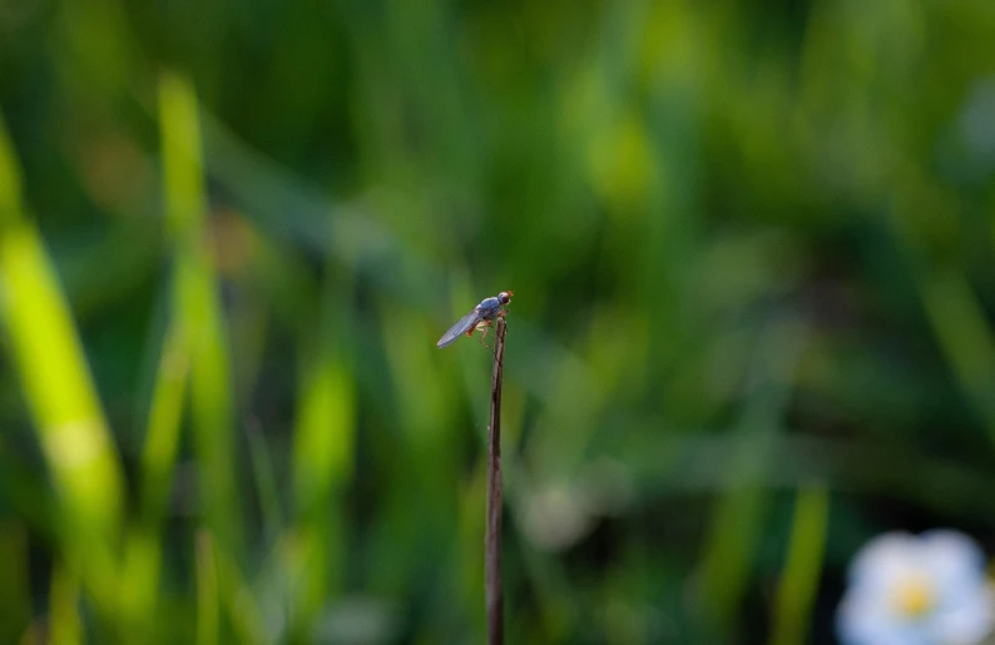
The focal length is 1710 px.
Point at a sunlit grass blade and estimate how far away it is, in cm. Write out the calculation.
Pixel: (201, 311)
Opposite edges: (167, 74), (227, 547)
Size in the image = sqrt((227 - 167)^2 + (547 - 74)^2) = 477 px
True size: about 5.4 cm
Depth = focal length * true size / size in the image = 1710 * 5.4 / 477 = 19.4 cm
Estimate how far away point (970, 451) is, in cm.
22.8
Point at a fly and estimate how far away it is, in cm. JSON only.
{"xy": [478, 319], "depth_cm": 15.2}
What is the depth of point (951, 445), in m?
0.230
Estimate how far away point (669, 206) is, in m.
0.251
